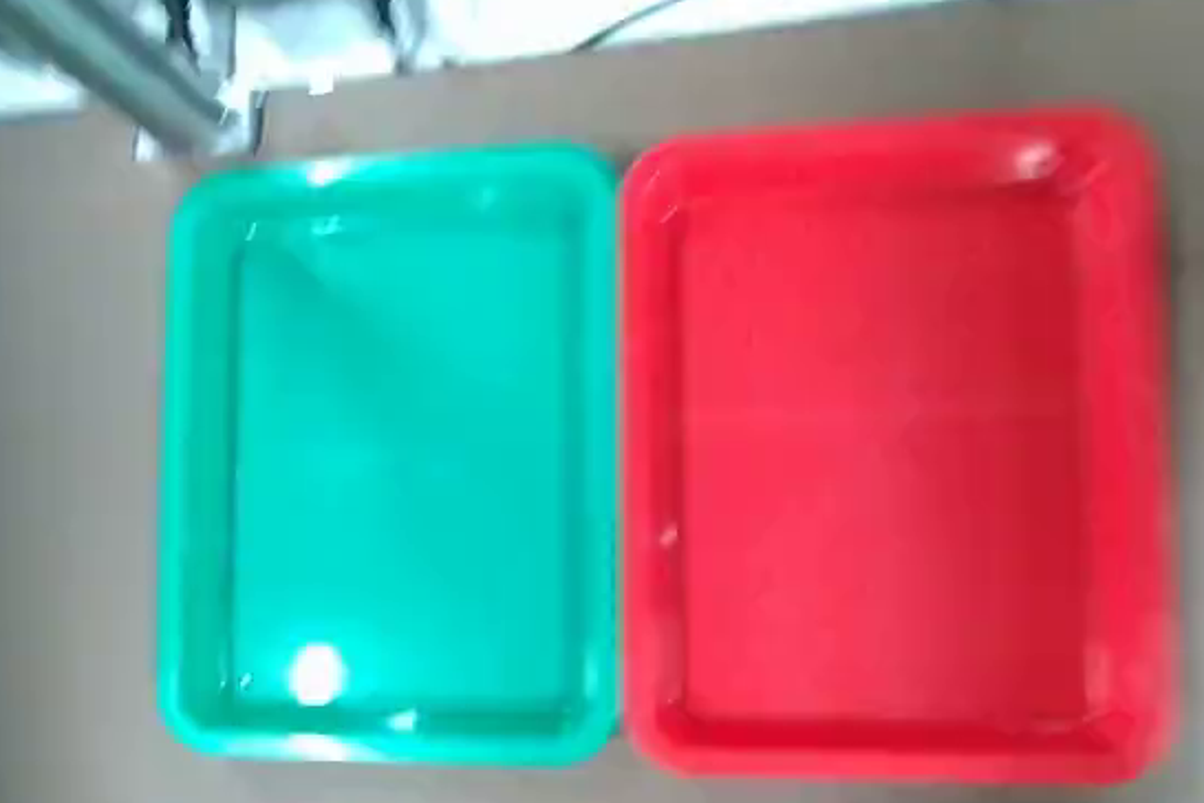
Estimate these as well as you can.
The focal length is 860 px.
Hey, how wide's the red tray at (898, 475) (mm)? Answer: Around 261 millimeters across.
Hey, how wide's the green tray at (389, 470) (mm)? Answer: Around 259 millimeters across.
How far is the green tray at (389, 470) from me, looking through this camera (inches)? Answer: Maybe 19.4 inches.
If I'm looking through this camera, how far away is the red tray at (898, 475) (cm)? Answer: About 45.1 centimeters.
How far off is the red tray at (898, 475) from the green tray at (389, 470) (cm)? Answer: The distance is about 28.3 centimeters.
